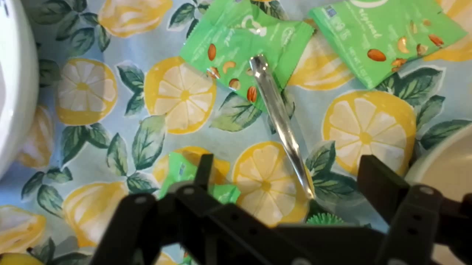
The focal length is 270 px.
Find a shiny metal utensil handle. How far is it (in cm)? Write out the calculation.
Location: (269, 92)
Edges: (255, 56), (311, 198)
Size in pixels = sqrt((311 - 255)^2 + (198 - 56)^2) = 153 px
True size: about 13.7 cm
Depth = focal length * true size / size in pixels = 270 * 13.7 / 153 = 24.2 cm
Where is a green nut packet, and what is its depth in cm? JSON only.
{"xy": [182, 169], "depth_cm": 24.2}
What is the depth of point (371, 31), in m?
0.221
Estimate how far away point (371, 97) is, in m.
0.233
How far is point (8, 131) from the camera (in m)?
0.224
